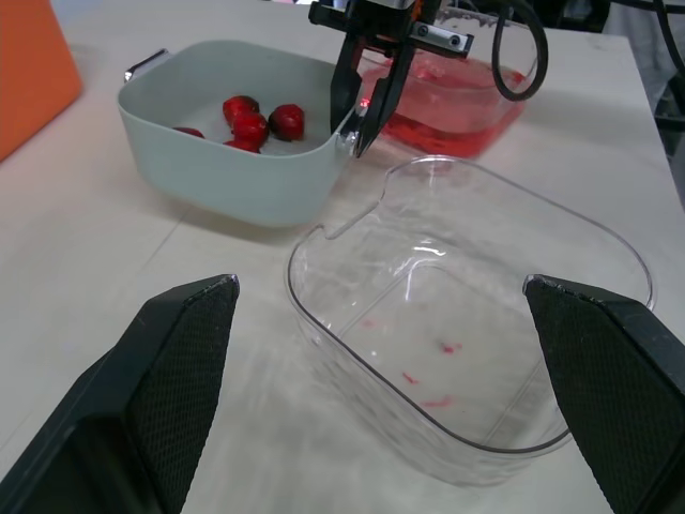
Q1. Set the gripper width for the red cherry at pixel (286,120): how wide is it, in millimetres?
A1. 31 millimetres

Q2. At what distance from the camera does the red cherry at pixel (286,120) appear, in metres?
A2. 0.359 metres

